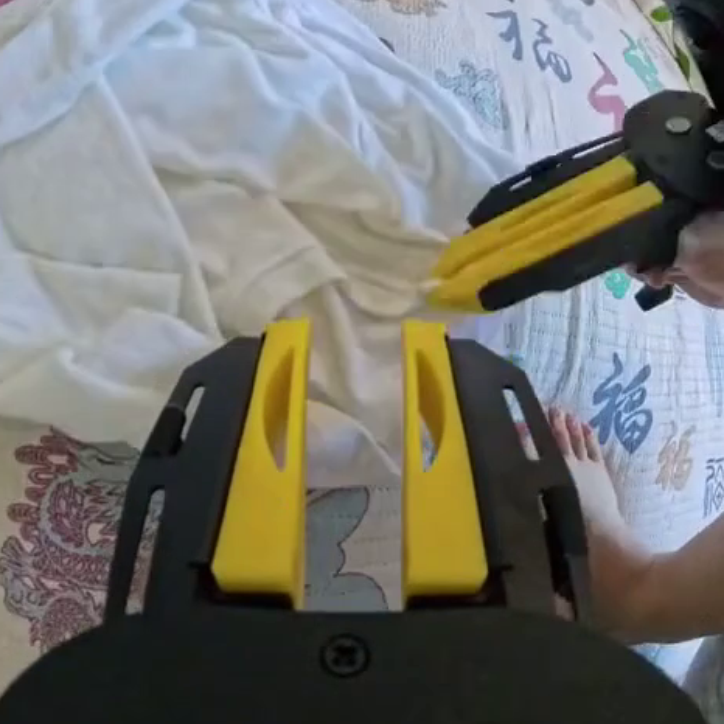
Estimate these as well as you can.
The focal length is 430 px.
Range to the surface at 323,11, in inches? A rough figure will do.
Somewhere near 10 in.
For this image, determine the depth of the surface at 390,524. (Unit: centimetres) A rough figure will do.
25 cm, roughly.
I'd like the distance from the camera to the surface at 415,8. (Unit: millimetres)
I'd estimate 316 mm.
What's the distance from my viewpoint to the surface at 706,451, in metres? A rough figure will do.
It's about 0.42 m away.
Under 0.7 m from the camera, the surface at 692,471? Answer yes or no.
yes
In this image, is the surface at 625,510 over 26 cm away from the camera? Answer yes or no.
yes
